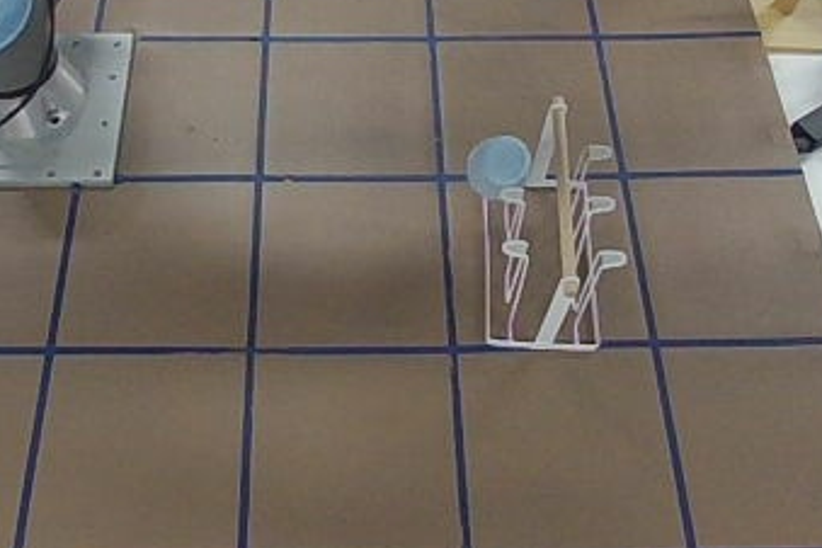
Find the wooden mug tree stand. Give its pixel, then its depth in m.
(806, 6), 1.400 m
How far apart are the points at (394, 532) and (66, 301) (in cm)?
47.7
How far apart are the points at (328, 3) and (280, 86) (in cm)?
16.8
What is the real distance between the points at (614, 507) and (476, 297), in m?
0.28
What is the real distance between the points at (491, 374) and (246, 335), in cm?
29.3
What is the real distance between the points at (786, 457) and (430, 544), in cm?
40.9
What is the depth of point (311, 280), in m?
1.11
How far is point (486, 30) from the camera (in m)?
1.30
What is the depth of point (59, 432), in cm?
101.4
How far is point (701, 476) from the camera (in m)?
0.98
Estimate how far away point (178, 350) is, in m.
1.06
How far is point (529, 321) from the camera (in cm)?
107.5
